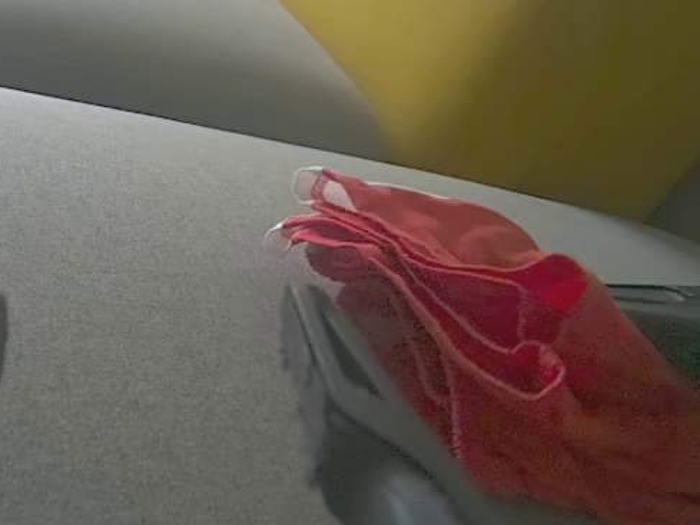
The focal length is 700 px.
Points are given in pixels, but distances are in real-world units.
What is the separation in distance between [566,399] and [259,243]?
5.84 inches

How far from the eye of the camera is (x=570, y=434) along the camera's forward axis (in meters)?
0.29

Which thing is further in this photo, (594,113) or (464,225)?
(594,113)

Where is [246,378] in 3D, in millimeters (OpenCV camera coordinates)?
(-38, 44, 268)

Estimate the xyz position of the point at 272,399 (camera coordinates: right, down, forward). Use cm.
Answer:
(-2.9, 5.1, 26.7)

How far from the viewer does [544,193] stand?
0.83m

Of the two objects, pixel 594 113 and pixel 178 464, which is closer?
pixel 178 464

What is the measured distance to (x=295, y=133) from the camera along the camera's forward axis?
70.2 centimetres

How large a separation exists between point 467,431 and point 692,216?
73.1 cm

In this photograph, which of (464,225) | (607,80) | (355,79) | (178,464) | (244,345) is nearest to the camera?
(178,464)

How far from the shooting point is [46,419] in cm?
20.8

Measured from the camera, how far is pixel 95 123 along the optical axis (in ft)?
1.28

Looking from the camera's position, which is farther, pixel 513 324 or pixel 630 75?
pixel 630 75

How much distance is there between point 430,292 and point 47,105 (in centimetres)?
25.1

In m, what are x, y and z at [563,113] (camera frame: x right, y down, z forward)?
(0.204, -0.149, 0.777)

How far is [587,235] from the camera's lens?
0.60 metres

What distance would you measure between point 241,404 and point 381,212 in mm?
118

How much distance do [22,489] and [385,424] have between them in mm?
150

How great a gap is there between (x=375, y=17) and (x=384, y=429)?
852 mm

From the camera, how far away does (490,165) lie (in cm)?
79.2

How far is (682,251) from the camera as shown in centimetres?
70.6

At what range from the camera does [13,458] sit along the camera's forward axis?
0.19 meters

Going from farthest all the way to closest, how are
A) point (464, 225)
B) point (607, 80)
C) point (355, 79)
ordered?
1. point (355, 79)
2. point (607, 80)
3. point (464, 225)
